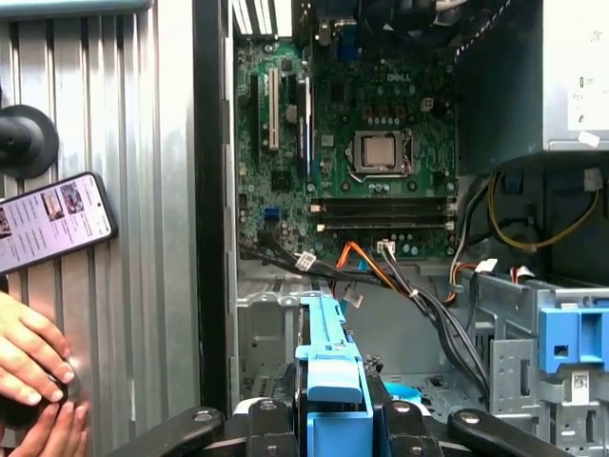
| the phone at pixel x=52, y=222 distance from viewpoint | 42.0 centimeters |
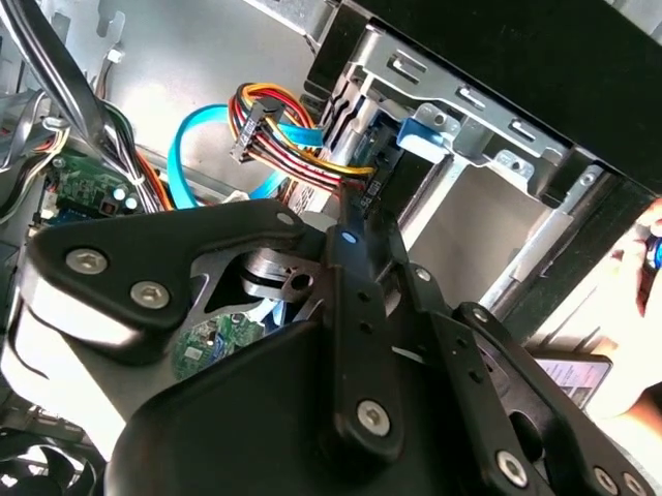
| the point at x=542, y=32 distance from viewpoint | 11.6 centimeters |
